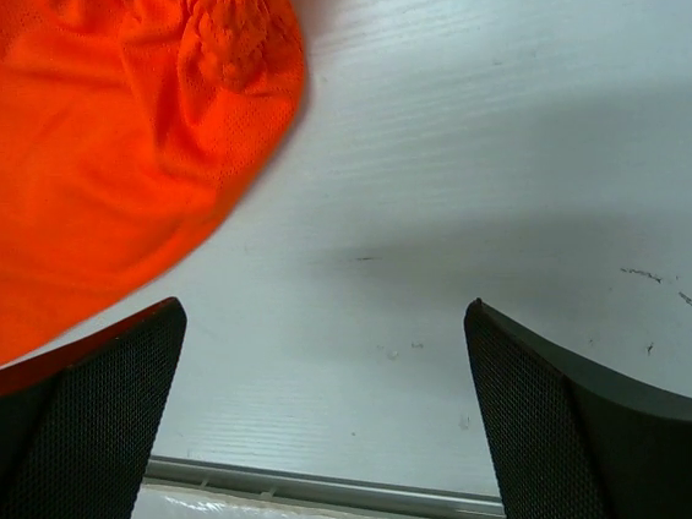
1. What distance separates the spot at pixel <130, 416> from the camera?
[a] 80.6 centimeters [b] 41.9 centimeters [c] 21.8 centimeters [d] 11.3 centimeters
d
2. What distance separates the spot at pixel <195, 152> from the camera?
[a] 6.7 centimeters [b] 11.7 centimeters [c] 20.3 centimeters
c
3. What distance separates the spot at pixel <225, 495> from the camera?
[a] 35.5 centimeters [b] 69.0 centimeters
a
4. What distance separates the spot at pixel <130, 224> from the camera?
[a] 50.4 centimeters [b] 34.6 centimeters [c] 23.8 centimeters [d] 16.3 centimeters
c
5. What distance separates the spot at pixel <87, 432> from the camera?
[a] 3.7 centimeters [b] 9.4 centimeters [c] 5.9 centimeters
b
